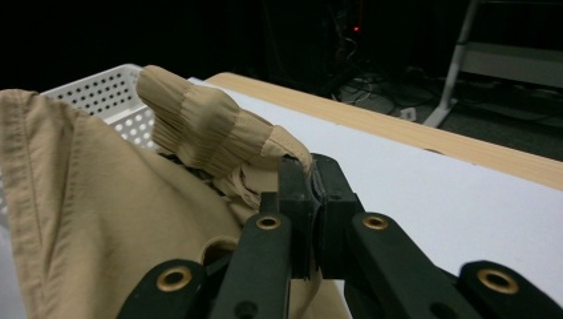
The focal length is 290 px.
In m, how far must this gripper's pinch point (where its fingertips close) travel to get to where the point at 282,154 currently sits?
0.02

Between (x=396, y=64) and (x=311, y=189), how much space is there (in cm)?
189.0

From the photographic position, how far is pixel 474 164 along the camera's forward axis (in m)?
0.37

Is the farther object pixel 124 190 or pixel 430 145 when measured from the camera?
pixel 430 145

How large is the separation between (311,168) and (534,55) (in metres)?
1.63

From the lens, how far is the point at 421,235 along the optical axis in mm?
300

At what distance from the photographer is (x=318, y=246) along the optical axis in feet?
0.27

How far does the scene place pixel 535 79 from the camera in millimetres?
1280

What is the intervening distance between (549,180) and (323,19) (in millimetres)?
1442

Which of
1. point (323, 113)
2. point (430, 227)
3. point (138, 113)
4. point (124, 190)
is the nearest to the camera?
point (124, 190)

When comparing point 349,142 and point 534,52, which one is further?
point 534,52

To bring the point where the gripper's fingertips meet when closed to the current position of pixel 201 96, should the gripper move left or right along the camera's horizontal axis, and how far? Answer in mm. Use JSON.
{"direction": "left", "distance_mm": 44}

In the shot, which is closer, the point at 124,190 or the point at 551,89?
the point at 124,190

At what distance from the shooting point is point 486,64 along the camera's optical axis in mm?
1369

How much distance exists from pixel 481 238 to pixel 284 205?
0.988 ft

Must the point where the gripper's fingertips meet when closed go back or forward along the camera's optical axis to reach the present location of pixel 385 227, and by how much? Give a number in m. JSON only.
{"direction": "back", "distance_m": 0.045}

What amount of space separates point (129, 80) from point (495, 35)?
5.341 feet

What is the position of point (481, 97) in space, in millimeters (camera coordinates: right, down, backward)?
(1168, -356, -1669)

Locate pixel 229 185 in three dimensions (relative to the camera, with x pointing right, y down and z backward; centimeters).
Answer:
(-3.0, 1.5, -16.7)

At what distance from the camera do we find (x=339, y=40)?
1861 mm

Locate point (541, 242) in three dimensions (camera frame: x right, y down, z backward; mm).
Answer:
(254, 82, -280)

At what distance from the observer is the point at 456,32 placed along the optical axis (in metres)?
1.67

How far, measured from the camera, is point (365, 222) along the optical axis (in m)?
0.07

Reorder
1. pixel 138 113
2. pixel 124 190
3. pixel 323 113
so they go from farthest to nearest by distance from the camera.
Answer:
pixel 323 113 → pixel 138 113 → pixel 124 190

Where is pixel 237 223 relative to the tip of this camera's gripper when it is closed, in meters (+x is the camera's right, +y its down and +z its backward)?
(-0.034, 0.031, -0.055)

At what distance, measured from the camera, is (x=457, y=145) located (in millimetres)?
434

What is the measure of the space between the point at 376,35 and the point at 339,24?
0.819ft
